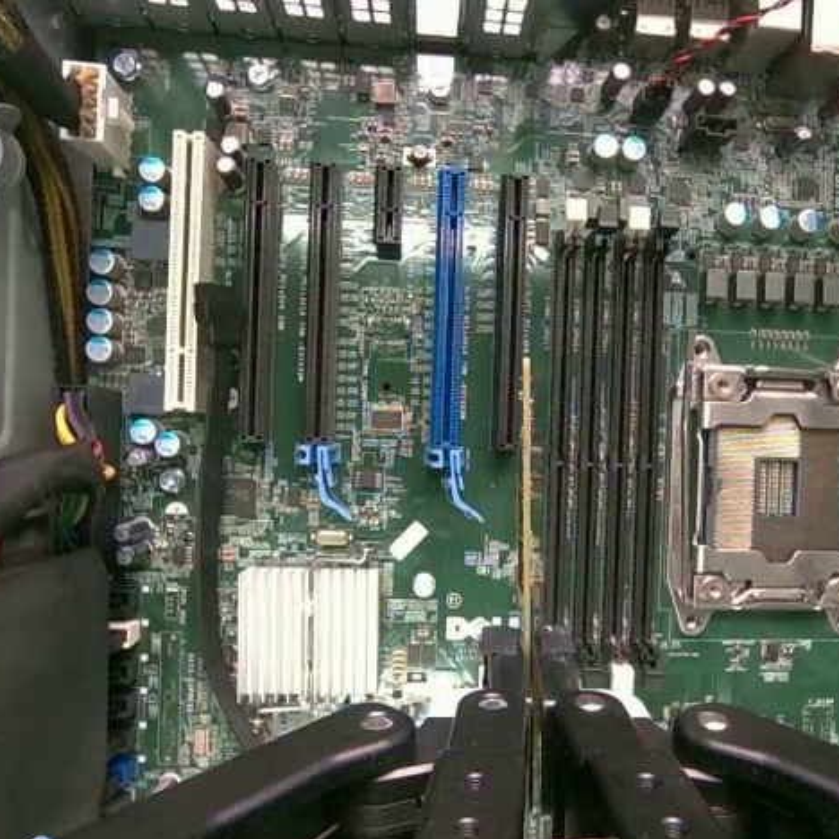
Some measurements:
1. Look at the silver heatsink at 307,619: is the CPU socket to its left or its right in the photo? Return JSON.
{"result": "right"}
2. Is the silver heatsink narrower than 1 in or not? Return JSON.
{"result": false}
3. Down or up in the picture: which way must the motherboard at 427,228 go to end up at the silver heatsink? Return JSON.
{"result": "down"}
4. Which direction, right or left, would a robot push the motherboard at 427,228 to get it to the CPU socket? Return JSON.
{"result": "right"}
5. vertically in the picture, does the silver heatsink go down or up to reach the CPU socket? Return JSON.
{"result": "up"}
